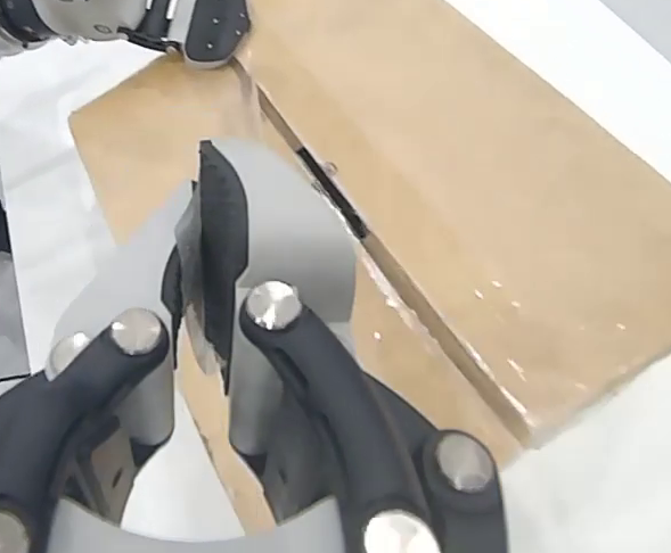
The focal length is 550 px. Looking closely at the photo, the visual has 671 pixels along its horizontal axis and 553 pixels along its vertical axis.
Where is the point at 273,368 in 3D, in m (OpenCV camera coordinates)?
(-0.010, 0.014, 0.085)

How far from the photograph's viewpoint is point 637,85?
458 millimetres

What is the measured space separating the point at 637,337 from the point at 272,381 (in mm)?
207

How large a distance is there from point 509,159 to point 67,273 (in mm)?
396

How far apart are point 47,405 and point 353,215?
0.730 feet

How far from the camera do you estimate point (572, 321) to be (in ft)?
0.835

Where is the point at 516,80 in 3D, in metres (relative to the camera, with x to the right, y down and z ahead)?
(0.094, -0.098, 0.293)

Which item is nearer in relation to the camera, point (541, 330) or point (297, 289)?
point (297, 289)

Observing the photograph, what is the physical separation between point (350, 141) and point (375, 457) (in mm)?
239

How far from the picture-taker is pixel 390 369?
0.270 metres

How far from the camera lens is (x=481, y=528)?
74 mm

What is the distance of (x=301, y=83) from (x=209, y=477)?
290mm

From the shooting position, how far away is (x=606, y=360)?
0.817 ft

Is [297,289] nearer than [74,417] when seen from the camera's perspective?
No

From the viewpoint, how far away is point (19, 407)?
73mm

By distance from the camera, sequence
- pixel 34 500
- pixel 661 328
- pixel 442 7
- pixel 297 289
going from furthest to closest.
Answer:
1. pixel 442 7
2. pixel 661 328
3. pixel 297 289
4. pixel 34 500

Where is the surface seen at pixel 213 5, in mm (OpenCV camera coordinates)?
(-77, -170, 327)

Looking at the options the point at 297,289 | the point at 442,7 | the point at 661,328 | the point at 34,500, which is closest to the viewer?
the point at 34,500

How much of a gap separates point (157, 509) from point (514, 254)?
32.0 centimetres

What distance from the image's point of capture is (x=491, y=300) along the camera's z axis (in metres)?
0.261

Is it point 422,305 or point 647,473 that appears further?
point 647,473

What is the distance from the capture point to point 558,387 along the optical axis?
9.74 inches

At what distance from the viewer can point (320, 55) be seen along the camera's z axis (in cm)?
31.5
